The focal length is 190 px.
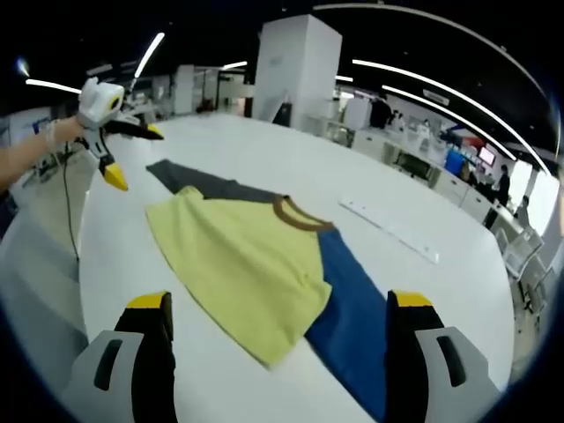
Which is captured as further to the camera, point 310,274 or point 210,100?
point 210,100

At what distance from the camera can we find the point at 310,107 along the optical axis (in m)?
2.645

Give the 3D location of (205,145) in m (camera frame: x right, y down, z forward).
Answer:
(-0.307, -0.281, 0.712)

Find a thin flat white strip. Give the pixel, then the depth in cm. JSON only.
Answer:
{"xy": [388, 229], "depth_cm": 38.3}

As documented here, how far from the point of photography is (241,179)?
19.25 inches

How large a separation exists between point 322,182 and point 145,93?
635.2 cm

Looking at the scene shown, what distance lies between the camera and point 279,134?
1014mm

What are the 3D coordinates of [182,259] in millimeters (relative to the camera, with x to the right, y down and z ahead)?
(-145, 71, 250)

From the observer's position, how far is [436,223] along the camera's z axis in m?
0.443

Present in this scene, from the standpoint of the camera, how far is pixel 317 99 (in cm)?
265.8

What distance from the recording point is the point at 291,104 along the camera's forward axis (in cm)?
248.3

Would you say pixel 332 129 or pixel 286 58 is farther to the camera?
pixel 332 129

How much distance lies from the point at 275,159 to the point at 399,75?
248.61 inches

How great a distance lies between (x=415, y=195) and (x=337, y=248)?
53.0cm

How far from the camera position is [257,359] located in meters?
0.156

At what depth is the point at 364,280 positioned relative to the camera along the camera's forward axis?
10.19 inches

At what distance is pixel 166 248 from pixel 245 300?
0.154 metres

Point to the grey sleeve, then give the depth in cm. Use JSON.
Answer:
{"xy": [198, 181], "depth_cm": 45.3}

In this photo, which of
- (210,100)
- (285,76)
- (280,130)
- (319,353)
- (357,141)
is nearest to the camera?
(319,353)
